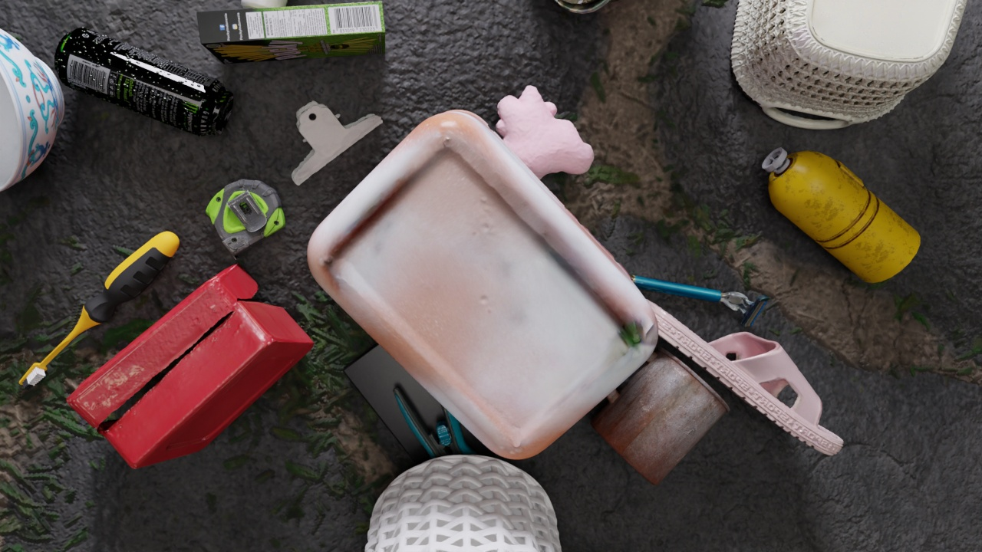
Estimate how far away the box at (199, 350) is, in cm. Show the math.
Edges: (121, 457), (282, 307)
Actual size ≈ 18.9 cm
Size in pixels = √((282 − 121)² + (457 − 307)²) = 220 px
Focal length ≈ 700 px
Depth = focal length × actual size / size in pixels = 700 × 18.9 / 220 = 60.1 cm
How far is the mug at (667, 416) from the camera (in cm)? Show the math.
Edges: (696, 374), (619, 455)
Actual size ≈ 11.0 cm
Size in pixels = √((696 − 619)² + (455 − 374)²) = 112 px
Depth = focal length × actual size / size in pixels = 700 × 11.0 / 112 = 68.8 cm
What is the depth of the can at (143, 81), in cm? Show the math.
Edges: (55, 49), (229, 115)
Actual size ≈ 16.1 cm
Size in pixels = √((229 − 55)² + (115 − 49)²) = 186 px
Depth = focal length × actual size / size in pixels = 700 × 16.1 / 186 = 60.6 cm
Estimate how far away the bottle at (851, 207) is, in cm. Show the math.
Edges: (770, 153), (904, 268)
Actual size ≈ 17.7 cm
Size in pixels = √((904 − 770)² + (268 − 153)²) = 177 px
Depth = focal length × actual size / size in pixels = 700 × 17.7 / 177 = 70.0 cm
